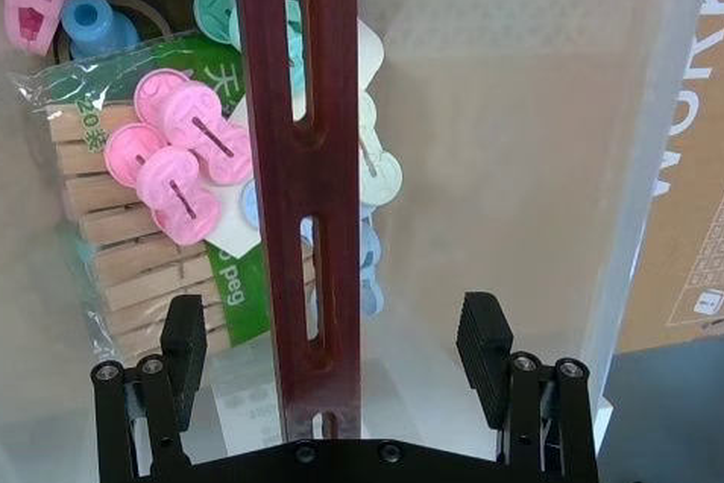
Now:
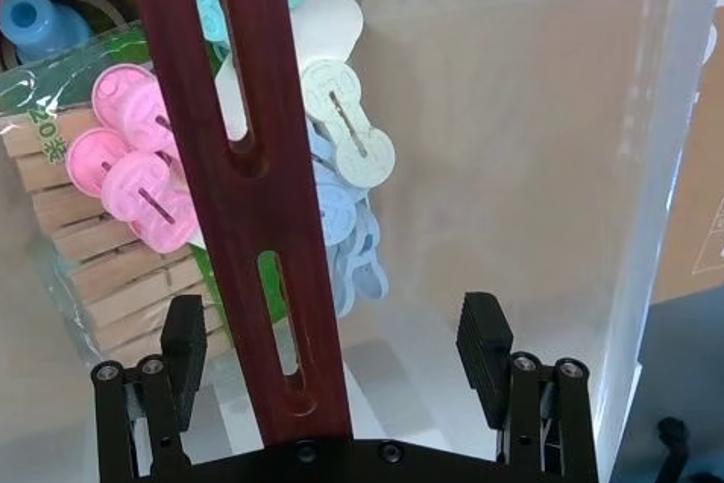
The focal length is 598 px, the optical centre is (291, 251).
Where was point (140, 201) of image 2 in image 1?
[169, 192]
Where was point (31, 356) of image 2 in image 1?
[37, 338]
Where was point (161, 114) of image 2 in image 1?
[198, 116]
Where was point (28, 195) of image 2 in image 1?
[63, 179]
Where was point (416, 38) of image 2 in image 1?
[429, 77]
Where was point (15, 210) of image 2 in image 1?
[44, 195]
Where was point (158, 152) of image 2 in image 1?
[191, 150]
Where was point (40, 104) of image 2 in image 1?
[87, 96]
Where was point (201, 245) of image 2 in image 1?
[216, 243]
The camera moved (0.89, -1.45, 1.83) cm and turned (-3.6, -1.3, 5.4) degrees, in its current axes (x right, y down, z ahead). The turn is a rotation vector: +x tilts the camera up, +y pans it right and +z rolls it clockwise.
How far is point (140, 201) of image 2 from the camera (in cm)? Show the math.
In image 1: (169, 192)
Lens distortion: small
With the camera's turn undone = (169, 192) rotated by (3.6, 1.3, -5.4) degrees = (175, 165)
Parallax in y = 165 - 201 = -36 px
Pixels from centre = 165 - 251 = -86 px
Depth = (focal length * move down - pixels from centre * move ahead) / parallax = (598 * (-1.45) - (-86) * 1.83) / (-36) = (-867.1 - (-157.38)) / (-36) = -709.72 / (-36) = 19.7 cm
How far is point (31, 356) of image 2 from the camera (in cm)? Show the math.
In image 1: (37, 338)
Lens distortion: small
With the camera's turn undone = (37, 338) rotated by (3.6, 1.3, -5.4) degrees = (62, 322)
Parallax in y = 322 - 356 = -34 px
Pixels from centre = 322 - 251 = 71 px
Depth = (focal length * move down - pixels from centre * move ahead) / parallax = (598 * (-1.45) - 71 * 1.83) / (-34) = (-867.1 - 129.93) / (-34) = -997.03 / (-34) = 29.3 cm
